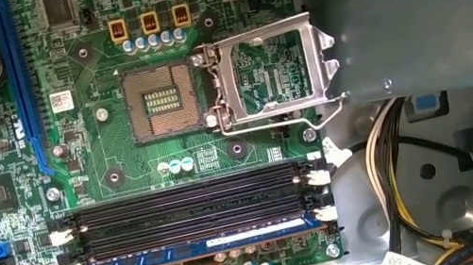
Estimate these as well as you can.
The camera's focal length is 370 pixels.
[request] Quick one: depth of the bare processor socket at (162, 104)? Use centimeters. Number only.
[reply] 22.0
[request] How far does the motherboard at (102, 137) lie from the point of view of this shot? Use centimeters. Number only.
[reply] 22.3
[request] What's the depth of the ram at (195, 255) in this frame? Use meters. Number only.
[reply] 0.193
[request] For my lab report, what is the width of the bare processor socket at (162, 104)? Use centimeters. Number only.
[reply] 4.0
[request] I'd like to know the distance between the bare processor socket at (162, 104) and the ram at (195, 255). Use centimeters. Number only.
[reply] 8.9
